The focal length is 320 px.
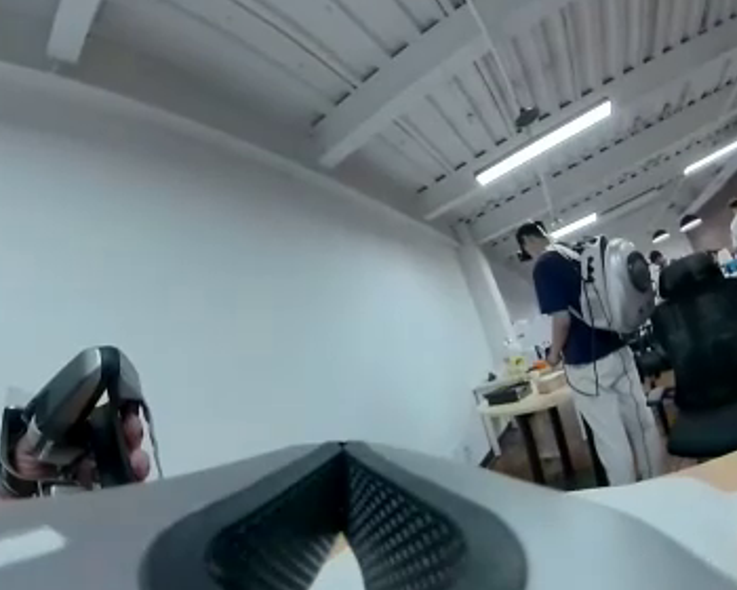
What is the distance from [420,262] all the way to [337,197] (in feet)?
4.167

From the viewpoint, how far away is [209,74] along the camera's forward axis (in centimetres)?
153.9

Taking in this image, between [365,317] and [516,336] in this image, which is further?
[516,336]

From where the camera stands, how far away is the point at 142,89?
1.183 meters

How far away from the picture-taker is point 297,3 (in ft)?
4.299

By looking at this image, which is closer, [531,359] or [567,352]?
[567,352]

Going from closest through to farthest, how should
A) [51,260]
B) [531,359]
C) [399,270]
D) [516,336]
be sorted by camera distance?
[51,260], [399,270], [531,359], [516,336]

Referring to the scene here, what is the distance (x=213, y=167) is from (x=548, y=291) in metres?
1.920

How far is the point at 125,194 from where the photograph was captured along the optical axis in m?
1.125

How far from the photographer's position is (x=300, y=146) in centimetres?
211.4

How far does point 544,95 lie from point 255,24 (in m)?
2.588

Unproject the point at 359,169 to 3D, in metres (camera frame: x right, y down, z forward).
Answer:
(-0.075, -1.128, 2.733)

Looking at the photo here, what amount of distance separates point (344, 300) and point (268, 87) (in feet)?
4.955

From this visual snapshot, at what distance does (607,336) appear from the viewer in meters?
1.392

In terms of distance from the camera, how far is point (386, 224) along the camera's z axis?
3.060 metres

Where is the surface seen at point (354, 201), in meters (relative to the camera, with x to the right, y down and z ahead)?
(-0.113, -0.819, 2.695)

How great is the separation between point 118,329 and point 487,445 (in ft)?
11.100

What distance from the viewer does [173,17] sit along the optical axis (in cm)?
113.5

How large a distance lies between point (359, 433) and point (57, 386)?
1764mm

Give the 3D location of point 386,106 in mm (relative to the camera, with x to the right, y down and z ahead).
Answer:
(131, -1211, 1861)

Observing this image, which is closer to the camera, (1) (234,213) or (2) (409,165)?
(1) (234,213)

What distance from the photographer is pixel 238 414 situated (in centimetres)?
123.2

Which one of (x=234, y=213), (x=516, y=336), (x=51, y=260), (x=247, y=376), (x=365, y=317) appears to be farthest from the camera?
(x=516, y=336)
